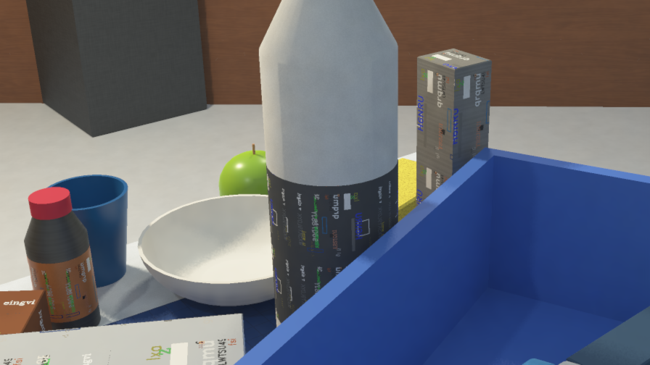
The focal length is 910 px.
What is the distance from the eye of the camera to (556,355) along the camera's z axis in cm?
65.5

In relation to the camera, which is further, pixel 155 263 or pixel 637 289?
pixel 155 263

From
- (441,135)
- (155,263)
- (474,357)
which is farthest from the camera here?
(155,263)

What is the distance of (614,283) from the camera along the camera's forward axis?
683 millimetres

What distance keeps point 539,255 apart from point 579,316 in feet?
0.181

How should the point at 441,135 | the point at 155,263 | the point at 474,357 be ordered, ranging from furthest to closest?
the point at 155,263, the point at 441,135, the point at 474,357

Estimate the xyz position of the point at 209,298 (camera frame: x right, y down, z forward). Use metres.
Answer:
(-0.089, 0.089, 0.696)

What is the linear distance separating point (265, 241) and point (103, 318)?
161 mm

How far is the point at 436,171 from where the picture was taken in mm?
725

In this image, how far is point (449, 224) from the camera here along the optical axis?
0.643 m

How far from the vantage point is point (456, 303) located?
687mm

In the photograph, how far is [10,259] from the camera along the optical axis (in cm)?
231.0

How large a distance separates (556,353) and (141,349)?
0.298 meters

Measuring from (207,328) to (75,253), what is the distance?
0.524 feet

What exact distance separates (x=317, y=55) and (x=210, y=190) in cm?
215.0

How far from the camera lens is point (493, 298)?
729 mm

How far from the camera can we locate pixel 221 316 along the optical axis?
58.5 cm

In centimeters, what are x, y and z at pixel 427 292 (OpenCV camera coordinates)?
(7.1, 7.7, 63.2)

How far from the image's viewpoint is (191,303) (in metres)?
0.743

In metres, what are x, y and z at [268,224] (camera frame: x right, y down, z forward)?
(-0.051, 0.038, 0.821)

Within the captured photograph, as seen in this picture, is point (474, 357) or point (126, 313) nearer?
point (474, 357)

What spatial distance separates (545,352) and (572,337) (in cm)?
2.9
